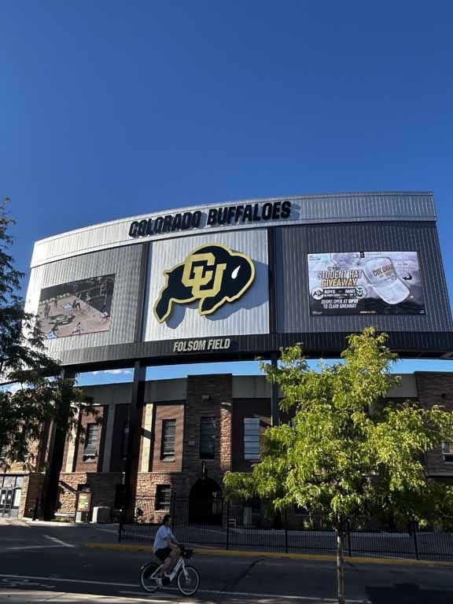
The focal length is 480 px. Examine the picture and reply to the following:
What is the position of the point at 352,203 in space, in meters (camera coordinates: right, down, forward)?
(8.11, -6.34, 31.00)

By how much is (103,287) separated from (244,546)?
20096 mm

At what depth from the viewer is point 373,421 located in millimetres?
9297

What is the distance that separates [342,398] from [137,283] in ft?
82.6

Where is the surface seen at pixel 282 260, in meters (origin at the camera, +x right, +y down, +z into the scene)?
(3.52, -2.58, 30.19)

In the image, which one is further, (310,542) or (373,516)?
(310,542)

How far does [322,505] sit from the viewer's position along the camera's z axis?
8797 millimetres

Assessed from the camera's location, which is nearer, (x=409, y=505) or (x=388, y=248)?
(x=409, y=505)

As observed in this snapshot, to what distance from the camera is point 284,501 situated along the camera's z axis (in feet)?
29.3

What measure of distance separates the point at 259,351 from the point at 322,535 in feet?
32.7

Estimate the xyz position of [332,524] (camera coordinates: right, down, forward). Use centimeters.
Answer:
(204, 431, 932)

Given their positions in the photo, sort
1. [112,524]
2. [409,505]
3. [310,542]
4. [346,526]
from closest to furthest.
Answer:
[409,505] → [346,526] → [310,542] → [112,524]

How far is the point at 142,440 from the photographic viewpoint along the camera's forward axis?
30.8 meters

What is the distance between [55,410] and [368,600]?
13272mm

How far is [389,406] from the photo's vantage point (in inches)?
386

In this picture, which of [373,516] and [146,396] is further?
[146,396]

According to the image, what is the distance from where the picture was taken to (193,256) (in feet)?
105

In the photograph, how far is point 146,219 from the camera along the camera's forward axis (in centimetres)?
3453

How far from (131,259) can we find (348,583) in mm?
25452

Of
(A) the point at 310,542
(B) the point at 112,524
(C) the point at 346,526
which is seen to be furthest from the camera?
(B) the point at 112,524

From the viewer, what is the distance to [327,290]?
28.8 metres

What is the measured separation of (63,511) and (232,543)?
16.1m

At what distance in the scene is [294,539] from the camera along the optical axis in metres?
21.4
